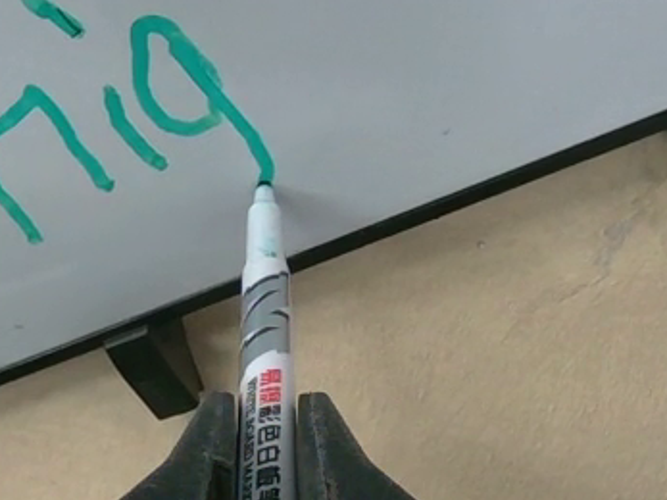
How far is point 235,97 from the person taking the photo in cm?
18.3

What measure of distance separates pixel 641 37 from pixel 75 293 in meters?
0.147

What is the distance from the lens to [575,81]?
20.0 cm

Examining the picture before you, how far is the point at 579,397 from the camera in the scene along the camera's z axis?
23.2 centimetres

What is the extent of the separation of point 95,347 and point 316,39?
103 mm

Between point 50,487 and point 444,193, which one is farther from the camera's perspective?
point 50,487

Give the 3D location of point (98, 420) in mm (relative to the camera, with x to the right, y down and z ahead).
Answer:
(-70, 50, 241)

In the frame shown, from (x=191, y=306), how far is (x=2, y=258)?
5.0cm

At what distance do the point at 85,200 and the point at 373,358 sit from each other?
93 mm

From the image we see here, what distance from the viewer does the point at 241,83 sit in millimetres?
181

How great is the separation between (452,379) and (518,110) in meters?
0.077

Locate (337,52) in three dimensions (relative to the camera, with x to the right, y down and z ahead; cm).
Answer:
(0.0, -4.1, 18.1)

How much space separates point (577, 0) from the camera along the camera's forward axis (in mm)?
186

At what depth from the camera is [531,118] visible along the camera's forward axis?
20.4 centimetres

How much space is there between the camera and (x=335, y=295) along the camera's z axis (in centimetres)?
24.1

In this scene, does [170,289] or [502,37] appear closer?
[502,37]

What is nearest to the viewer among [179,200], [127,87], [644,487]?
[127,87]

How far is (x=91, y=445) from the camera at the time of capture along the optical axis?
0.785 ft

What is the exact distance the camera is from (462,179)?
212 millimetres

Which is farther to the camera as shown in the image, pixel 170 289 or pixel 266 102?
pixel 170 289

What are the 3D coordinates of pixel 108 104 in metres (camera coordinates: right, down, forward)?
(-0.048, -0.031, 0.177)

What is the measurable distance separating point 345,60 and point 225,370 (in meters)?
0.100

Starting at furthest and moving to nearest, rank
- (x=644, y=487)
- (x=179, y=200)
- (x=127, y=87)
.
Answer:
(x=644, y=487), (x=179, y=200), (x=127, y=87)
